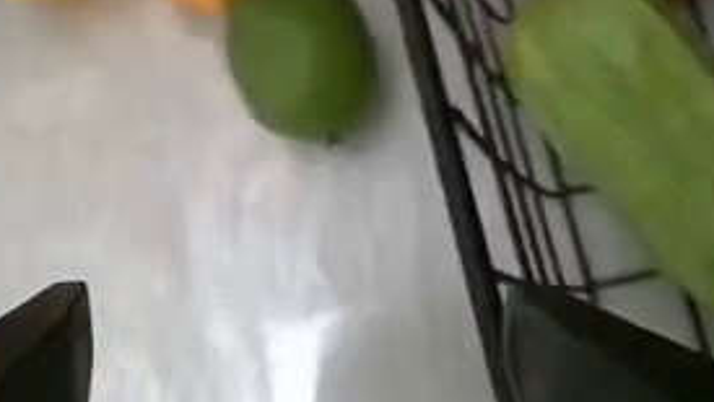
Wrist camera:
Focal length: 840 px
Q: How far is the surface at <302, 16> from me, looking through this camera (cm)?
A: 24.2
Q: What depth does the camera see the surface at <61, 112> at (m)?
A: 0.292
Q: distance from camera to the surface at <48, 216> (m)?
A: 0.287
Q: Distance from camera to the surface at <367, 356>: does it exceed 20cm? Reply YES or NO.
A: YES
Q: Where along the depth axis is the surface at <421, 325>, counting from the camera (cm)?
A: 26.8
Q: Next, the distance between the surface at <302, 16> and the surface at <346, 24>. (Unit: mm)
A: 13
